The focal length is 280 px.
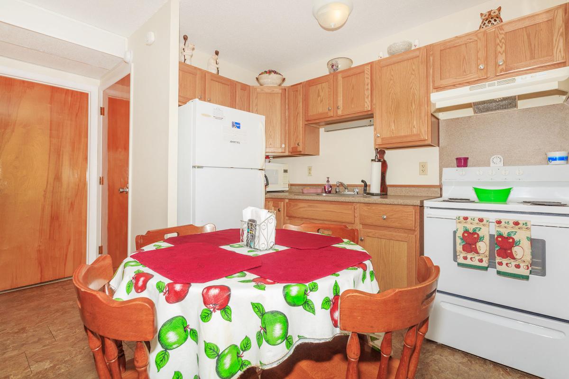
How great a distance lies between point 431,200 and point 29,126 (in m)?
3.70

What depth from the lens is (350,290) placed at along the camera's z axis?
0.62 meters

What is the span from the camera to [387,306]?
0.63 meters

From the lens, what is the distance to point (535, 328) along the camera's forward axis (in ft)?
4.92

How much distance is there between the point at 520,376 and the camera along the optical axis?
151 centimetres

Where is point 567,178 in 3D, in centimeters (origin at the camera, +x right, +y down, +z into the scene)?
(185, -7, 184)

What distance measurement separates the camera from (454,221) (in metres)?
1.77

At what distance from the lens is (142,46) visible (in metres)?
2.59

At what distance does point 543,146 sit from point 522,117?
0.84 ft

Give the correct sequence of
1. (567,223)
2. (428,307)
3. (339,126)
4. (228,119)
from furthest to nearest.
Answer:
(339,126), (228,119), (567,223), (428,307)

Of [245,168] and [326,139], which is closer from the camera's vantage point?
[245,168]

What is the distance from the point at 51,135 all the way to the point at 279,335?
3.37 m

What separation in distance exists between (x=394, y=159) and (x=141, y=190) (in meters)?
2.45

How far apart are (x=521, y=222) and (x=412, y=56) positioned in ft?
5.23

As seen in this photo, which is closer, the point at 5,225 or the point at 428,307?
the point at 428,307

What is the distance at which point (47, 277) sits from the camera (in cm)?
292

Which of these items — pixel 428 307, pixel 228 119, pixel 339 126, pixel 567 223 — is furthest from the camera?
pixel 339 126

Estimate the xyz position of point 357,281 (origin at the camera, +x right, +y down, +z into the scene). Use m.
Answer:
(0.23, 0.29, 0.90)

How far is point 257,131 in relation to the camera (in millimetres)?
2709

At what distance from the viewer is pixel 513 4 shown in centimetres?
222

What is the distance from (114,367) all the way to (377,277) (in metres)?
2.03

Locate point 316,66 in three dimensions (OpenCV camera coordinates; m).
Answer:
(0.39, -1.52, 3.47)
